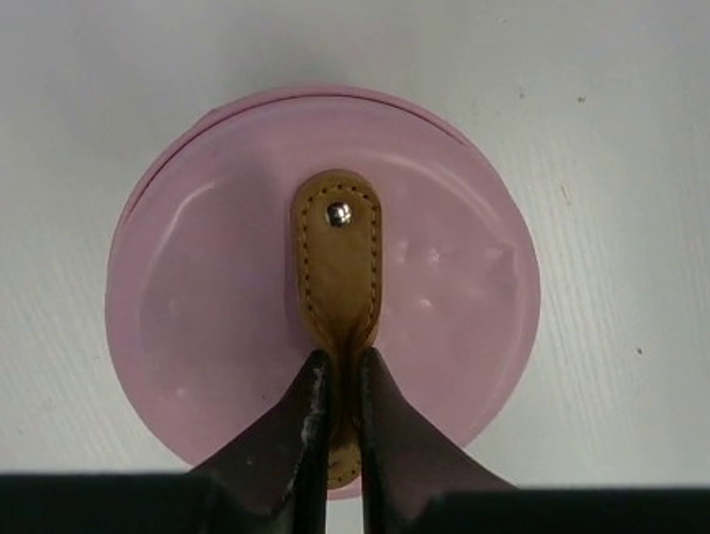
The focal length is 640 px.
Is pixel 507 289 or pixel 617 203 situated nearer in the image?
pixel 507 289

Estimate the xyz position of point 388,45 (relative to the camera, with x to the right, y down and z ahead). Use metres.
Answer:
(0.016, -0.104, 0.304)

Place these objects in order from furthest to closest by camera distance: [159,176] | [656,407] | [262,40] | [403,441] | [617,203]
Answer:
1. [656,407]
2. [617,203]
3. [262,40]
4. [159,176]
5. [403,441]

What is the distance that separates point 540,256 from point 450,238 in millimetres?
196

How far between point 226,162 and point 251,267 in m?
0.024

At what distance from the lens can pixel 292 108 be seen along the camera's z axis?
0.459 feet

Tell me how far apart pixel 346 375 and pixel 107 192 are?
8.50 inches

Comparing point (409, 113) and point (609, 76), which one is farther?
point (609, 76)

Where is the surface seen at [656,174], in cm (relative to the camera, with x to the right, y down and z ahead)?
(15.2, -4.6, 32.3)

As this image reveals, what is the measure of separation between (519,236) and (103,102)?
22.9 cm

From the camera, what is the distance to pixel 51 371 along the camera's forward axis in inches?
13.17

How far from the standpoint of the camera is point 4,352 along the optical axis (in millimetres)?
331

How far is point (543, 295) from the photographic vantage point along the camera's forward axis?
33.6 cm

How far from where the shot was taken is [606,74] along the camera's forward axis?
1.020 ft

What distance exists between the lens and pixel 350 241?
141 millimetres

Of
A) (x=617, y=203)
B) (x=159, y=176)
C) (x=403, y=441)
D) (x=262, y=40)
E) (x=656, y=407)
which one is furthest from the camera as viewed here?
(x=656, y=407)

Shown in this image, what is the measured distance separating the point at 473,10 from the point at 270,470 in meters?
0.273

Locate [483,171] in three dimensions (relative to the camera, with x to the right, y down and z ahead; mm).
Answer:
(30, -23, 153)

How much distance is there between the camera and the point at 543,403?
13.80 inches

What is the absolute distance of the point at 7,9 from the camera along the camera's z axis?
0.293m

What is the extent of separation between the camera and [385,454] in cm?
8.6

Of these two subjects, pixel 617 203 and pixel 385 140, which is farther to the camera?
pixel 617 203

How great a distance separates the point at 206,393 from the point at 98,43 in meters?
0.213
